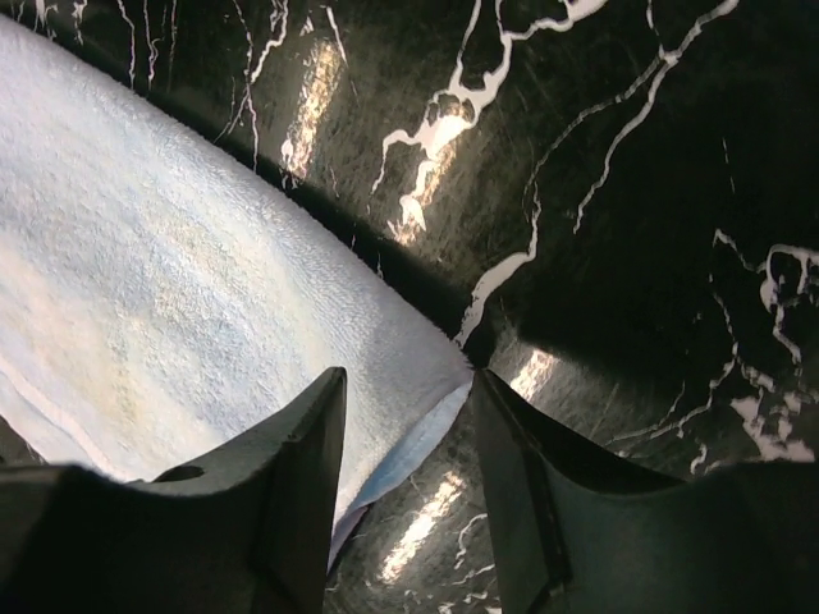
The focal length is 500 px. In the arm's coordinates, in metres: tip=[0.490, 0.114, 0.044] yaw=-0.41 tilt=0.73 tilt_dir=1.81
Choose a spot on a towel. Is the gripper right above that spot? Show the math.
Towel: at (174, 299)
Where the gripper would land: (427, 362)
Error right in the picture ≈ -0.137 m
Error up in the picture ≈ -0.001 m
Picture right, in the arm's axes = (cos(yaw), sin(yaw)) = (cos(-0.41), sin(-0.41)) = (0.917, -0.399)
Picture up, in the arm's axes = (-sin(yaw), cos(yaw)) = (0.399, 0.917)
Move = error right × picture right + error up × picture up = -0.137 × (0.917, -0.399) + (-0.001) × (0.399, 0.917) = (-0.126, 0.054) m
New position = tip + move = (0.490, 0.114) + (-0.126, 0.054) = (0.364, 0.168) m
Length of the move = √((-0.126)² + 0.054²) = 0.137 m
Lined up (within 0.02 m)? 0.137 ≥ 0.02, so no
